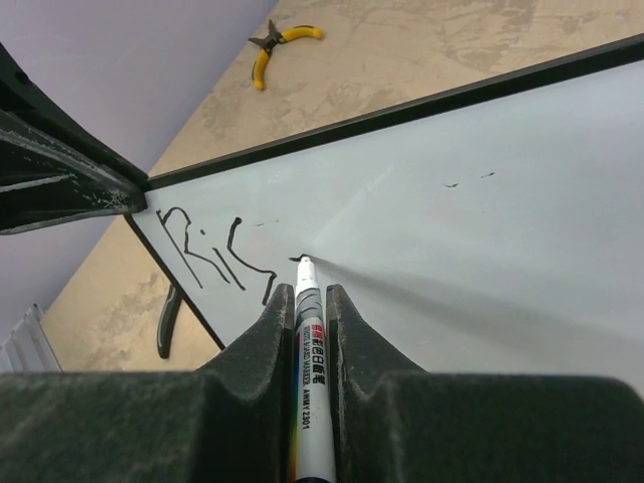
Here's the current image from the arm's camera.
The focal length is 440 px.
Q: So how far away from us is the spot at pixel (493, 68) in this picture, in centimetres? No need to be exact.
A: 42 cm
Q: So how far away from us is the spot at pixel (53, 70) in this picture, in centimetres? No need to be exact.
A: 57 cm
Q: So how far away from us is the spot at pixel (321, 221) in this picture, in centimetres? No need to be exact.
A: 19 cm
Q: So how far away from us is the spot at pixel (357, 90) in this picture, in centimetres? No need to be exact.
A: 50 cm
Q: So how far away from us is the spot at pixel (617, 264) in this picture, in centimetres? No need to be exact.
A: 16 cm
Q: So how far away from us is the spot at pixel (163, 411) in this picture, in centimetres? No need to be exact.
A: 4 cm
